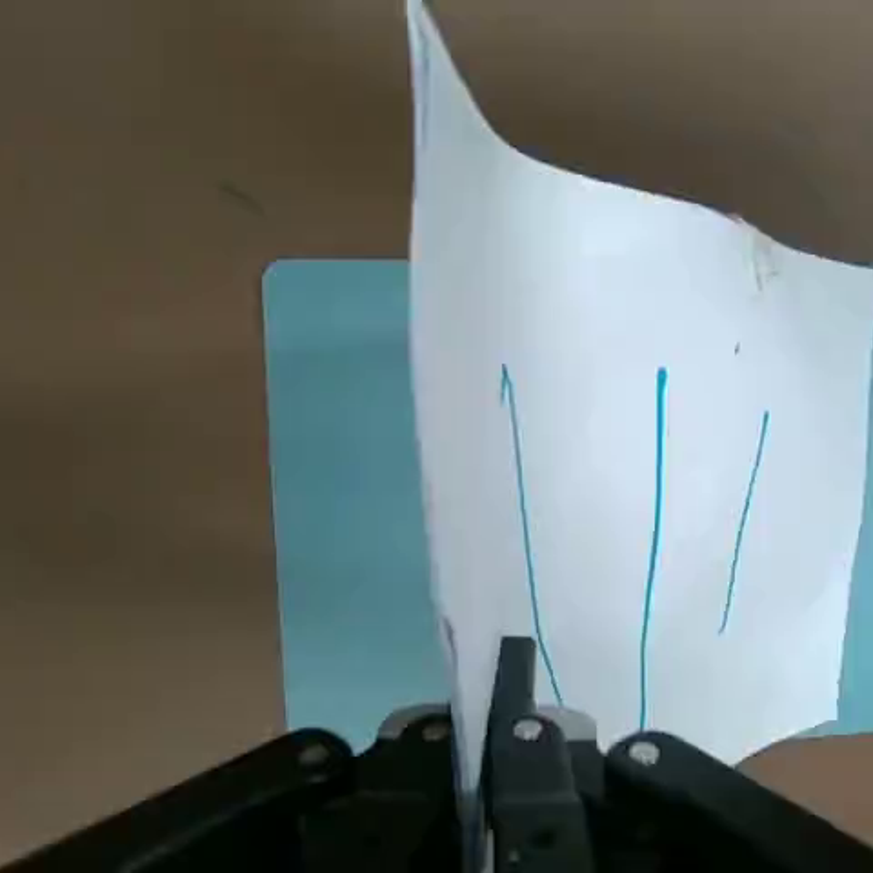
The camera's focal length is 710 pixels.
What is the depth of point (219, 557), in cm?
29.3
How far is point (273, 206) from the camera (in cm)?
27.7
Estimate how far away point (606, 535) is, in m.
0.25
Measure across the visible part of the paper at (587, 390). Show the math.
Actual size ≈ 19.8 cm
Edge pixels: (415, 392), (868, 387)
Size in pixels = √((868 − 415)² + (392 − 387)²) = 453 px
